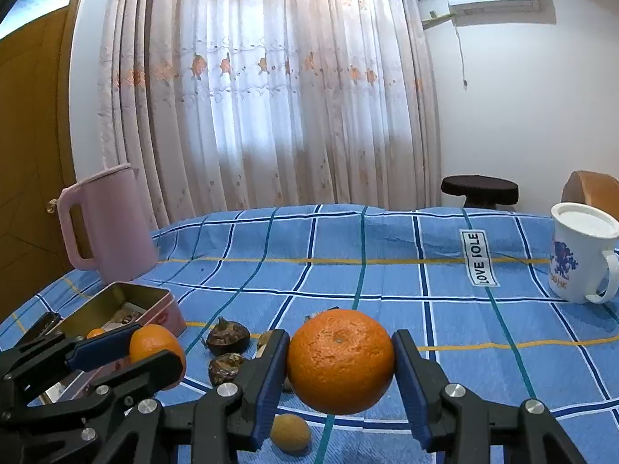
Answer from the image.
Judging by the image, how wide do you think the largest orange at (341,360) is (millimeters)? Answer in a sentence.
The real width of the largest orange at (341,360) is roughly 42 millimeters.
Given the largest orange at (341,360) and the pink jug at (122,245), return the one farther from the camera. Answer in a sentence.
Comparing the largest orange at (341,360) with the pink jug at (122,245), the object at greater depth is the pink jug.
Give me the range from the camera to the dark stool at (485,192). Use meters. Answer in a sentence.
The camera is separated from the dark stool at (485,192) by 1.686 meters.
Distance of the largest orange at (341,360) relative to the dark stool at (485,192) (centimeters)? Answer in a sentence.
Measured in 3D, the distance from the dark stool at (485,192) to the largest orange at (341,360) is 195.6 centimeters.
